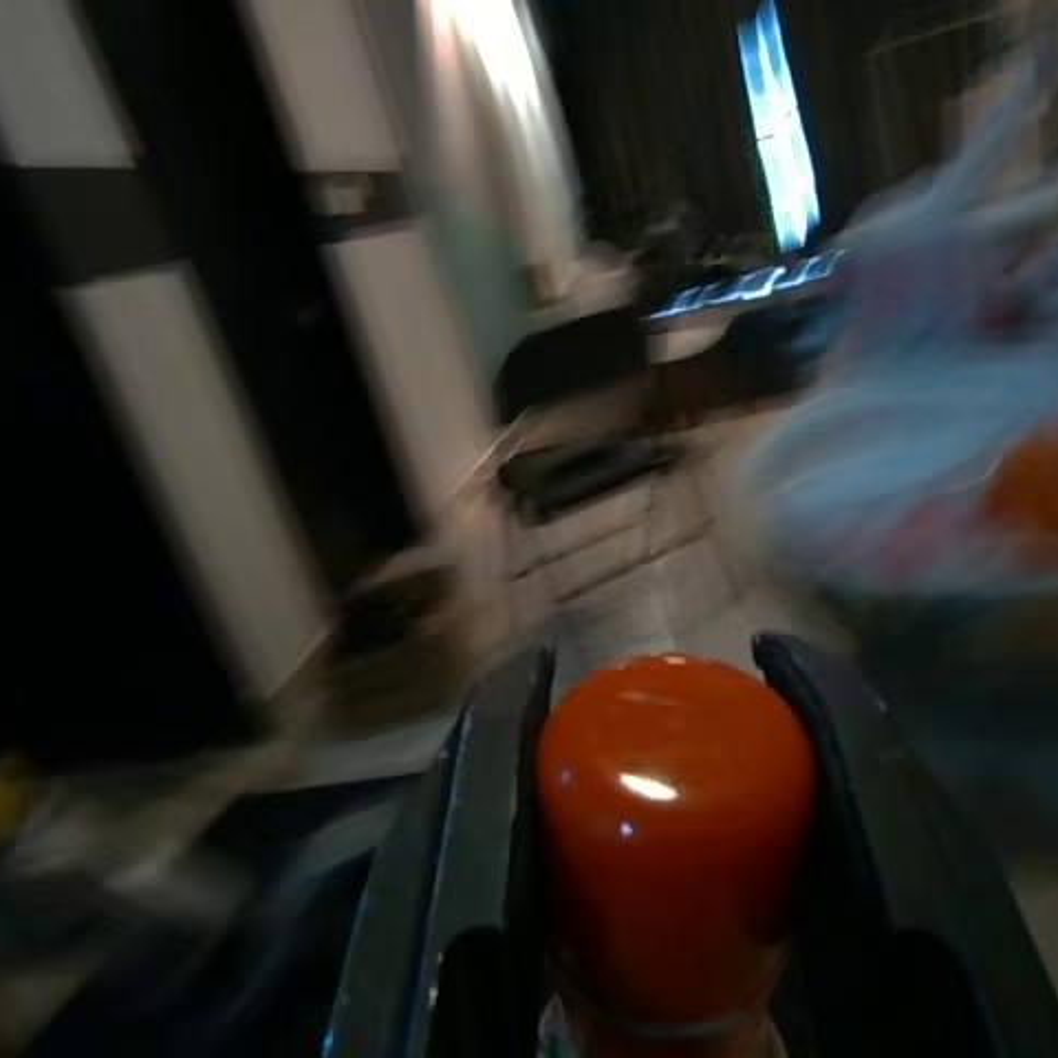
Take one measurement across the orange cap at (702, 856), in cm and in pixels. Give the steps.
Actual span ≈ 2.2 cm
Endpoints: (545, 856), (801, 856)
Span in the image = 801 - 545 = 256 px
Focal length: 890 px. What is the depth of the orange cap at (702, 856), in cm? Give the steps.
Depth = focal length * actual span / span in the image = 890 * 2.2 / 256 = 7.6 cm
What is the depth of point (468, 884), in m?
0.067
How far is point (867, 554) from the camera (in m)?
0.269
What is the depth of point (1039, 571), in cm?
22.9
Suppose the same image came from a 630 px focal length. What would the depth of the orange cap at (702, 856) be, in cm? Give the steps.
Depth = focal length * actual span / span in the image = 630 * 2.2 / 256 = 5.4 cm
